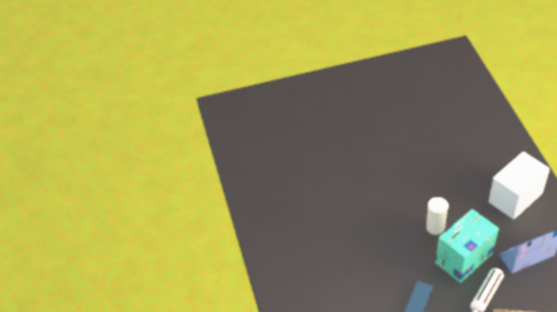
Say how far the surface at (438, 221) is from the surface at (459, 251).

9.2 cm

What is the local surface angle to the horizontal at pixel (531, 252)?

90°

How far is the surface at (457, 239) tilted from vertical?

89°

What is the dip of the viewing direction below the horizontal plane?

48°

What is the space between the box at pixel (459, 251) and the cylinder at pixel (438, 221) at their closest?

3.2 cm

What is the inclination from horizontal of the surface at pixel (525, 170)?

0°

